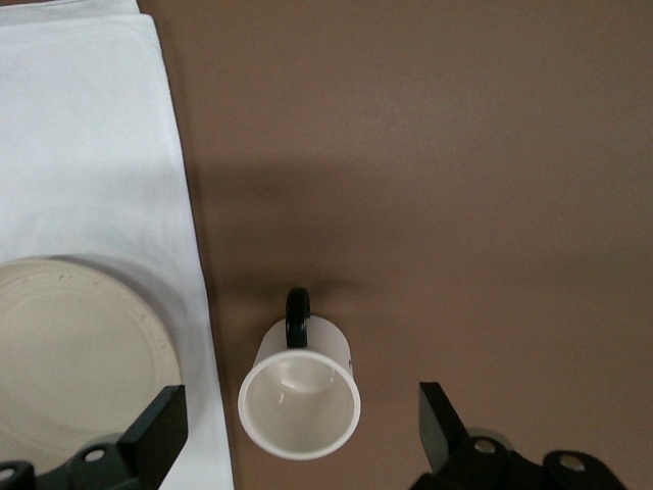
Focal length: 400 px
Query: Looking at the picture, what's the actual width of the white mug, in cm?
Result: 9.1
